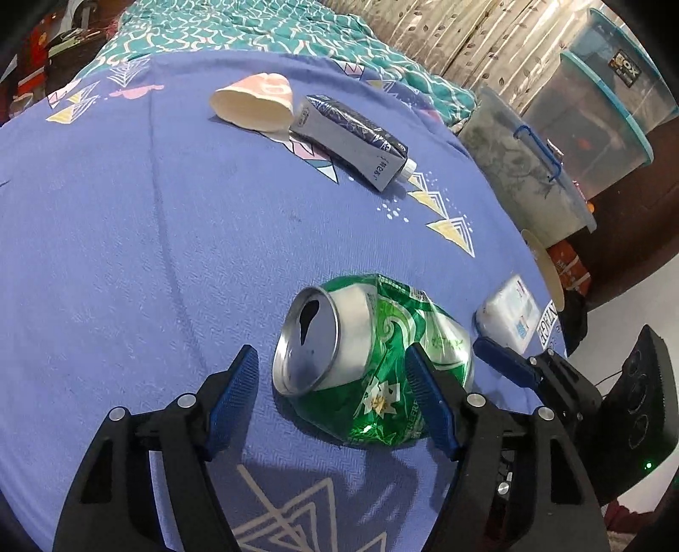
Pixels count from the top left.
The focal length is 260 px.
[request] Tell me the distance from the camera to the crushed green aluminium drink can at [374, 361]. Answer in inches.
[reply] about 4.1 inches
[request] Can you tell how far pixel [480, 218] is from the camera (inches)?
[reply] about 13.6 inches
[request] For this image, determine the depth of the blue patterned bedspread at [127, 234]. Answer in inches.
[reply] about 5.1 inches
